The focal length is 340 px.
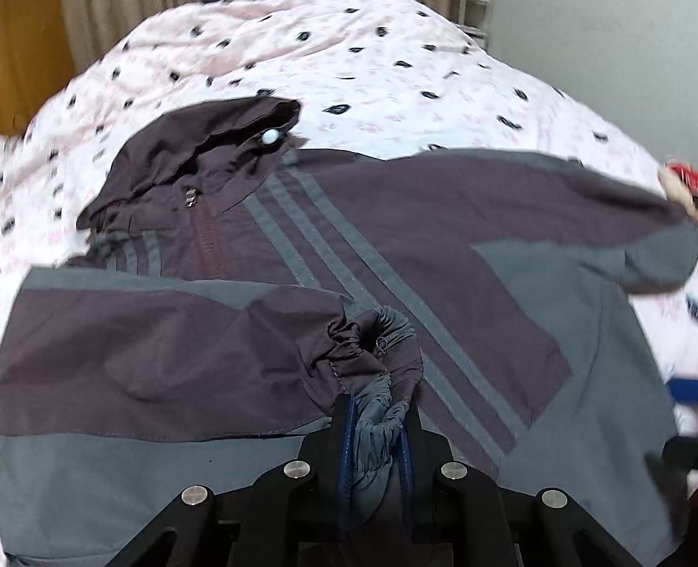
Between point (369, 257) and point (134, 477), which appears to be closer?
point (134, 477)

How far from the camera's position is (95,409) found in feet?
0.42

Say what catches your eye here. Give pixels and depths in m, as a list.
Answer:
- jacket (480, 259): 0.185 m

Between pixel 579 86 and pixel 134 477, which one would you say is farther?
pixel 579 86

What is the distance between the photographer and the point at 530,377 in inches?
5.44

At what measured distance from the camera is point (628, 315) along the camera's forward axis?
0.15 m

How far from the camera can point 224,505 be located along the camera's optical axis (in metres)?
0.06

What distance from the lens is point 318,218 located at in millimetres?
202

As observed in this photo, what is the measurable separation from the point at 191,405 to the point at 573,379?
0.596ft

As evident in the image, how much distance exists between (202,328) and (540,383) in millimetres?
163

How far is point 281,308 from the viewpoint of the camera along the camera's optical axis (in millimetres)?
146

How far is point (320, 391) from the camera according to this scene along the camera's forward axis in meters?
0.13

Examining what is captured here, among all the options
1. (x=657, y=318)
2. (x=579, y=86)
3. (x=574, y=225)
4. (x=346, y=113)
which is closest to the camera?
(x=657, y=318)

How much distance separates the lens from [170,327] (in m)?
0.15

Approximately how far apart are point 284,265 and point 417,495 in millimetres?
141

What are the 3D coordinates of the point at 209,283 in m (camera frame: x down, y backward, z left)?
(-0.002, -0.164, 0.072)

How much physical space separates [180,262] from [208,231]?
0.089 feet

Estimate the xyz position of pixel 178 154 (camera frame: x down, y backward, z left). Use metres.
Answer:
(-0.127, -0.275, 0.162)
